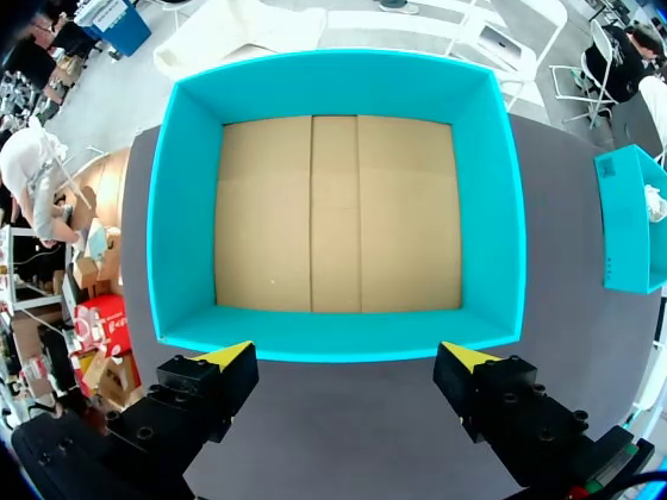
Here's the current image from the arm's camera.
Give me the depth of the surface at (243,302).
0.339 meters
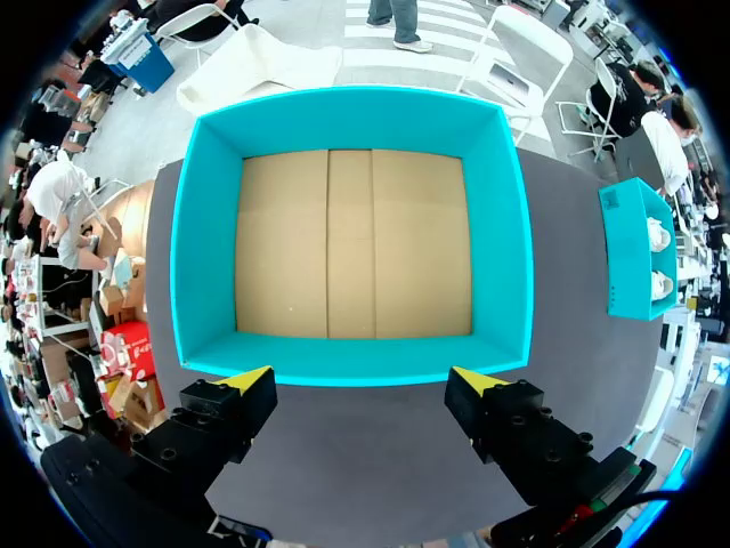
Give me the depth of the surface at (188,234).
0.217 meters
